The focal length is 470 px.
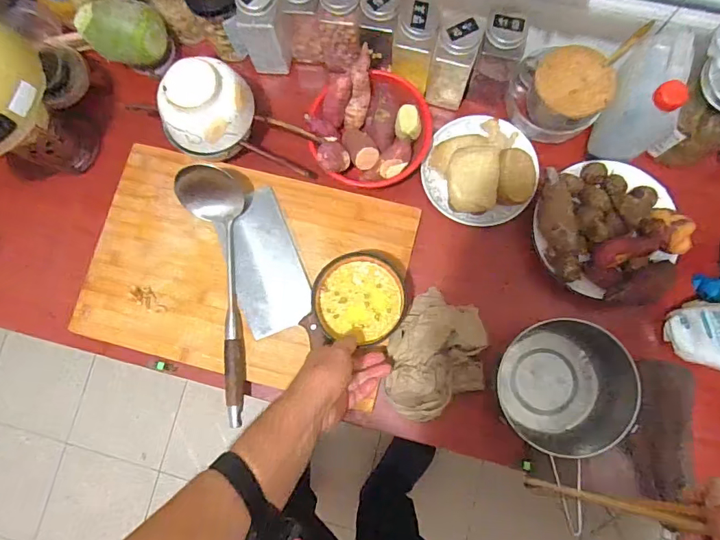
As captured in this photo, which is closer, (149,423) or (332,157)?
(332,157)

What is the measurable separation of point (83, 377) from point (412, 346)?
1237mm

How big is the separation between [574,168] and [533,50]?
185 mm

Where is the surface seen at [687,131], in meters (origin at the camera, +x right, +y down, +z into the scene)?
(0.442, -0.188, 0.633)

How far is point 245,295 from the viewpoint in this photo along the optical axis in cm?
68.5

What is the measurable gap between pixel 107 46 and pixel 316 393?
0.596 metres

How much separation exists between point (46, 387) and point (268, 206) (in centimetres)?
122.7

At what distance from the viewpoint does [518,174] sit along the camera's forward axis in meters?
0.646

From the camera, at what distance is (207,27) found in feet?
2.359

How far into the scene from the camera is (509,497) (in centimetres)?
133.2

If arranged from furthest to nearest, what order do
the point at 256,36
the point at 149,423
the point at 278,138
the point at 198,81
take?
1. the point at 149,423
2. the point at 278,138
3. the point at 256,36
4. the point at 198,81

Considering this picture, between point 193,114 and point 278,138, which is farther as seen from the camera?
point 278,138

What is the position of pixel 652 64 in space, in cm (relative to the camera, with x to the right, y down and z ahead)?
(37.0, -26.1, 59.4)

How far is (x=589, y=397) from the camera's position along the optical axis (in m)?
0.639

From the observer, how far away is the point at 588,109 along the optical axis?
627mm

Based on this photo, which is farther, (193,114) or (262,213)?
(262,213)

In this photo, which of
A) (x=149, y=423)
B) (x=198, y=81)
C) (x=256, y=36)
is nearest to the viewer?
(x=198, y=81)

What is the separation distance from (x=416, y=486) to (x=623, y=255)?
92.6 centimetres

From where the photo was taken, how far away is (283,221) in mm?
694

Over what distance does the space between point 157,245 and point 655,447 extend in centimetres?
77.0

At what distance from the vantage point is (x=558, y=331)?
668 millimetres

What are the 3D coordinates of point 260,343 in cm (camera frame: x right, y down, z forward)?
(-14.3, 10.5, 67.0)

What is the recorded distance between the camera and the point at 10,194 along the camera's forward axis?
0.753 m
